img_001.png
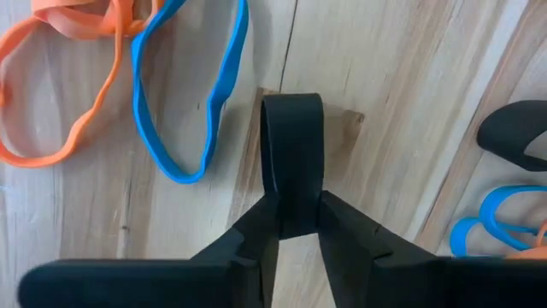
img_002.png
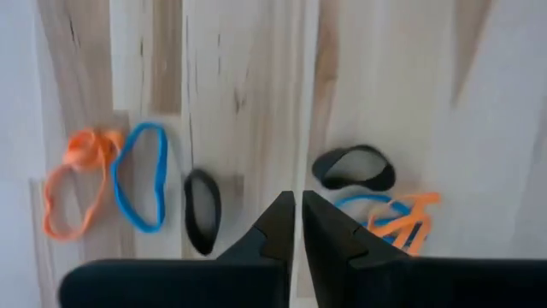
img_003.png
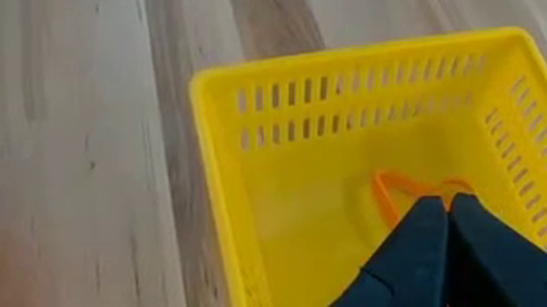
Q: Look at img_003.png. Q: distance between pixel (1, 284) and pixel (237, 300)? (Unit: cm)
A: 11.0 cm
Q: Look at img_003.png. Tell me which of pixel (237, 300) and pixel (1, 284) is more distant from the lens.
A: pixel (1, 284)
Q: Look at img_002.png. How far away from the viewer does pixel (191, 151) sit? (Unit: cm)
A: 19.0 cm
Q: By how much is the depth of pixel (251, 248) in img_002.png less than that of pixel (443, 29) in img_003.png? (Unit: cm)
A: 26.2 cm
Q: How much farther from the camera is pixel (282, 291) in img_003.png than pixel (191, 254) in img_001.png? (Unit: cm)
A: 12.2 cm
